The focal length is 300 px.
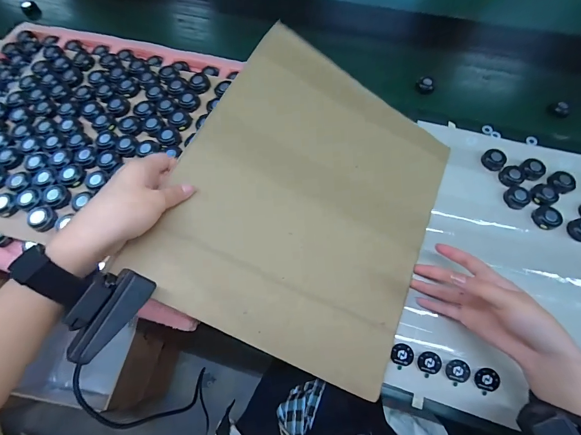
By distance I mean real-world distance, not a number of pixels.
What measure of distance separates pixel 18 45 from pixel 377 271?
666 millimetres

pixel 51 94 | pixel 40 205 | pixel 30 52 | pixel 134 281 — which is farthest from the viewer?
pixel 30 52

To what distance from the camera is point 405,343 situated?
0.338 metres

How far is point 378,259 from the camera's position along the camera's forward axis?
14.16 inches

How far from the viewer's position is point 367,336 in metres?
0.327

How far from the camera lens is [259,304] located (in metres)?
0.304

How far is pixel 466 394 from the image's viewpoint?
324mm

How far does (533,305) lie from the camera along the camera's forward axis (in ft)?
0.890

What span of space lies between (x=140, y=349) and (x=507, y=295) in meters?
0.810

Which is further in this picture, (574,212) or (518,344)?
(574,212)

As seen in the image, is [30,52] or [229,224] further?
[30,52]

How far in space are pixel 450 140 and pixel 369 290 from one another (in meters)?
0.278

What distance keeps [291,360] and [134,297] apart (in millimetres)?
158

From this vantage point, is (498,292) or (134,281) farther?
(498,292)

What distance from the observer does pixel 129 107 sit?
425mm

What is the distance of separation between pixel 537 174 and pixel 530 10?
0.950m

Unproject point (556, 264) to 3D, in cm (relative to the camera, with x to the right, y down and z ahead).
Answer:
(33.0, 5.8, 37.7)

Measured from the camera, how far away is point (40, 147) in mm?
402

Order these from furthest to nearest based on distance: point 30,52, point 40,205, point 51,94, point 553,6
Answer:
point 553,6 > point 30,52 > point 51,94 > point 40,205

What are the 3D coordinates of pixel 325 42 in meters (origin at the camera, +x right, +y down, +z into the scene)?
(0.159, -0.804, 1.394)

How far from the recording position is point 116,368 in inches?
28.09

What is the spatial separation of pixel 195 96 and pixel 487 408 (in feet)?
1.677

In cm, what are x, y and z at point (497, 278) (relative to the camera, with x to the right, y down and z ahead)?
(21.1, 6.3, 31.1)
